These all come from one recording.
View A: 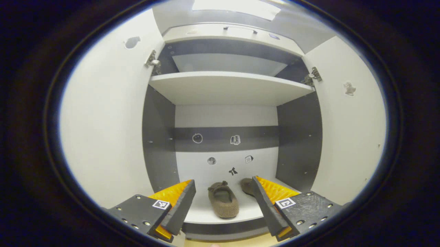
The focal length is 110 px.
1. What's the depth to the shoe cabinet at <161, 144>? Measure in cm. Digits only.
31.5
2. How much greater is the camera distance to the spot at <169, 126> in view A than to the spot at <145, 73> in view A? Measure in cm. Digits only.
22.6
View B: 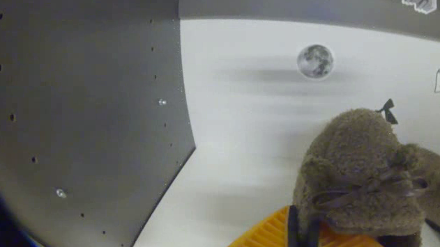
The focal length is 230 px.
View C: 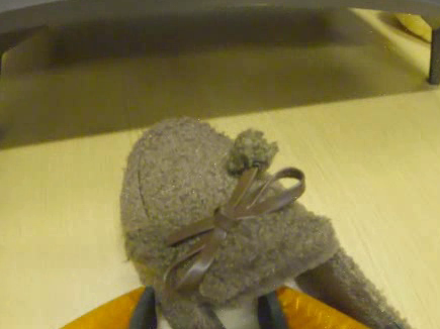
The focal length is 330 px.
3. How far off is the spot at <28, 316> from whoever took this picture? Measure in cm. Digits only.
13.7
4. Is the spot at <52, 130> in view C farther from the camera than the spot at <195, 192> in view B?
nope
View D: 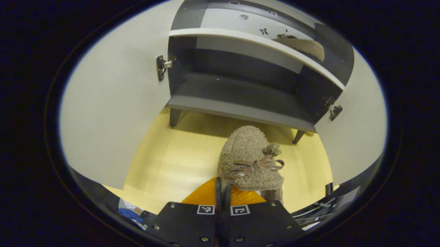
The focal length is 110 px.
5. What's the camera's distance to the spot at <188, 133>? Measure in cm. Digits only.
24.6
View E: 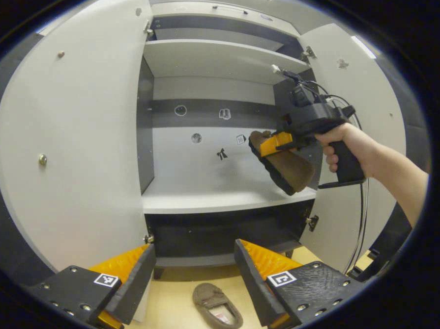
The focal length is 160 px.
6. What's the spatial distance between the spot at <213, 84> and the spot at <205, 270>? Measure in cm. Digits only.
67.7
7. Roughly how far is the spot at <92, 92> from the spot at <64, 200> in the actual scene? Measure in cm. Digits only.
11.6
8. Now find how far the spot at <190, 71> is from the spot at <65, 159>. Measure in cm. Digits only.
44.9
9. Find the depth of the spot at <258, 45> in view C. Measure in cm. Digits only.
29.8
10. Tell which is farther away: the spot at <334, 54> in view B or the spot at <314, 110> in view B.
spot at <314, 110> in view B
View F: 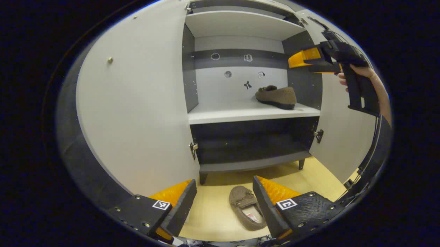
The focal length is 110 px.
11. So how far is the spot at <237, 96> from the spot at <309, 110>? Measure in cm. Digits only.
28.5
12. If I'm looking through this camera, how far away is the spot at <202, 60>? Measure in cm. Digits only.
39.9
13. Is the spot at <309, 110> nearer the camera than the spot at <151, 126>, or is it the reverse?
spot at <151, 126>
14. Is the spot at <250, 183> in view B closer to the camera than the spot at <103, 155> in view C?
nope
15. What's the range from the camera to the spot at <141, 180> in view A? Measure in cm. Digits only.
14.8
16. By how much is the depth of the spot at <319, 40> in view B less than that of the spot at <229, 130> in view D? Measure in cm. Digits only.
7.0
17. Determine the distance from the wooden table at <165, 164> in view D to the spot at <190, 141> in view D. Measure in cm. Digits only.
8.1
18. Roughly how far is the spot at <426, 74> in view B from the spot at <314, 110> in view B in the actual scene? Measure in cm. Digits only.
15.0
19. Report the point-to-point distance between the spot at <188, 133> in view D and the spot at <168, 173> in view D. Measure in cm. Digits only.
11.3
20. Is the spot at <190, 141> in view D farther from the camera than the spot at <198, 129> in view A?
nope
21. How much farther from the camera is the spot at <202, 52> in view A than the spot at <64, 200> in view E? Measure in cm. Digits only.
25.1
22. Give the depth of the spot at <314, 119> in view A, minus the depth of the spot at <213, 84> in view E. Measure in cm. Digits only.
-16.1
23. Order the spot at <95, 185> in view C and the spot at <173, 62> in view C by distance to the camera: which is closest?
spot at <95, 185> in view C
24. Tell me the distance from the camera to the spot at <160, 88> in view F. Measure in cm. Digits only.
15.1
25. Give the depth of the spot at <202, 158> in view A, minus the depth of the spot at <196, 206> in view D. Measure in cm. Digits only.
40.1
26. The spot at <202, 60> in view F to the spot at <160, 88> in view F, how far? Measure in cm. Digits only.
34.2
